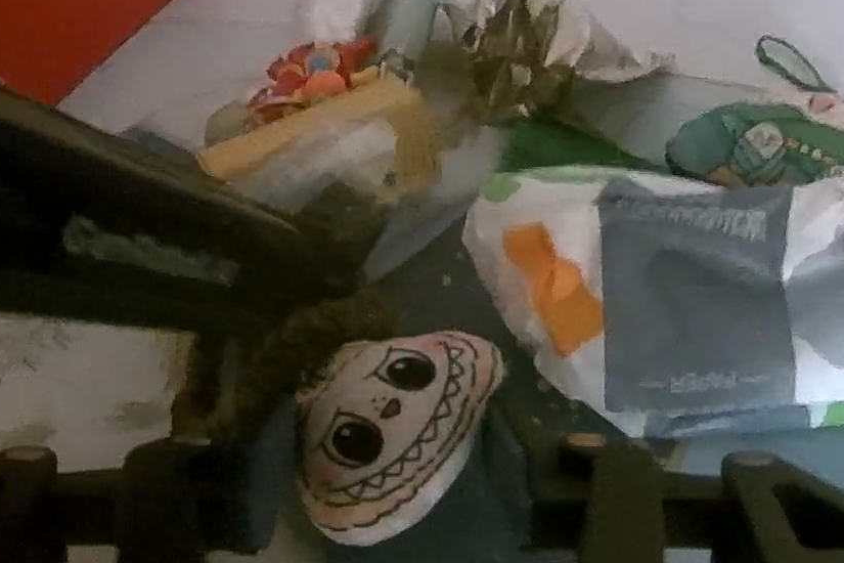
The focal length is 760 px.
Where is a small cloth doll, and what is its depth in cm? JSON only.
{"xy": [401, 433], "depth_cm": 12.9}
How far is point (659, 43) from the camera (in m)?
0.311
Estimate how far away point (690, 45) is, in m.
0.308
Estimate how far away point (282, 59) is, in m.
0.277
